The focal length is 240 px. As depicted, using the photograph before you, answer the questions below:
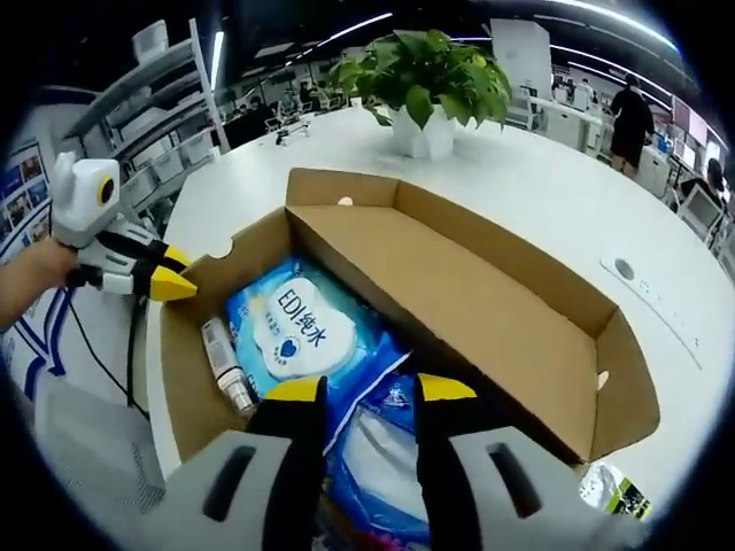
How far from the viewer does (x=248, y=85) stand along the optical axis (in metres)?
4.148

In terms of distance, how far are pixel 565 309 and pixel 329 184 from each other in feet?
0.880

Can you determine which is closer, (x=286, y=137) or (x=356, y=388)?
(x=356, y=388)

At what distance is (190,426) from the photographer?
97mm

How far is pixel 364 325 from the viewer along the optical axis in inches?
6.30

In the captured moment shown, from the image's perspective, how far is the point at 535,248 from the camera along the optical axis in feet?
0.607

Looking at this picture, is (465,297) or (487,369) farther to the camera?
(465,297)

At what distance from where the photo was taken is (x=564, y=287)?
165 mm

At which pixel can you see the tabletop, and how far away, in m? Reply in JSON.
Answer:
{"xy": [551, 195], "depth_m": 0.329}

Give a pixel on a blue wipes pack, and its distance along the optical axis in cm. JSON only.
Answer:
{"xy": [300, 331], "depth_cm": 17.5}

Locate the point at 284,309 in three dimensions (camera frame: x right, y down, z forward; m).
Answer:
(-0.073, 0.033, 0.199)

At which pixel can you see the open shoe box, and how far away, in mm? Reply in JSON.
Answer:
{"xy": [482, 311], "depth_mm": 136}

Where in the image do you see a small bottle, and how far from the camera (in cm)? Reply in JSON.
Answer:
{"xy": [227, 366], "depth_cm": 17.1}

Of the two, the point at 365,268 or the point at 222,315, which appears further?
the point at 222,315

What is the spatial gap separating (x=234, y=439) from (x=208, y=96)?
208.6cm

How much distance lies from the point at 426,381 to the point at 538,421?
0.181 ft

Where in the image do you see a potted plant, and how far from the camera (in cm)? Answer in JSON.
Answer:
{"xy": [423, 86], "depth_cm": 32.8}

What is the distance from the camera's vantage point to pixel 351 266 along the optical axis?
151 millimetres

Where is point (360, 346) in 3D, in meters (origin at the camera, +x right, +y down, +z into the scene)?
(-0.005, 0.049, 0.152)

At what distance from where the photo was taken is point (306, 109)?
4.728 meters

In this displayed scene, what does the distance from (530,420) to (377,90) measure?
0.506 m

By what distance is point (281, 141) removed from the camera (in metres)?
0.839
